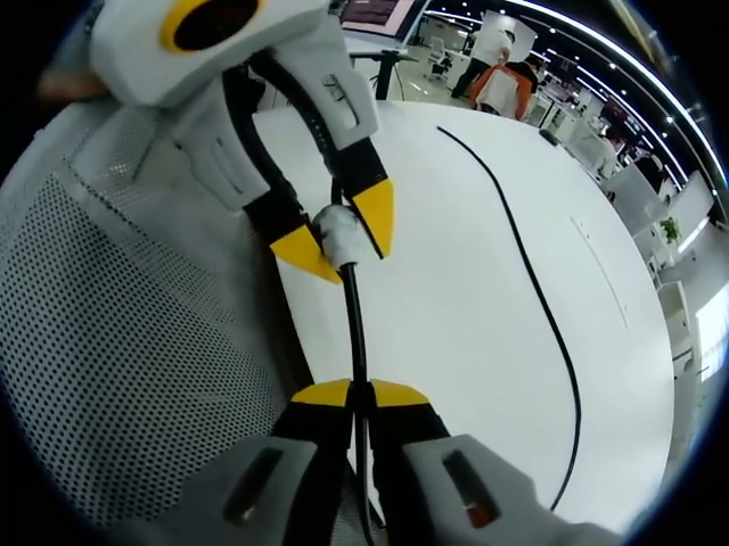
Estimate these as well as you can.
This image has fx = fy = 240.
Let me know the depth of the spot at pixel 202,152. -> about 7.3 centimeters
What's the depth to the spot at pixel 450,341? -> about 21.3 centimeters
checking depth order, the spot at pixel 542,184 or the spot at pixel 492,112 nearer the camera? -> the spot at pixel 542,184
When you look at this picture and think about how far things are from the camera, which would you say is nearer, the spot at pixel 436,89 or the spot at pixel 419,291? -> the spot at pixel 419,291
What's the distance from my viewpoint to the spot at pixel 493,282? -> about 25.5 centimeters
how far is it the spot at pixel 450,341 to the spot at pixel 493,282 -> about 9.8 centimeters
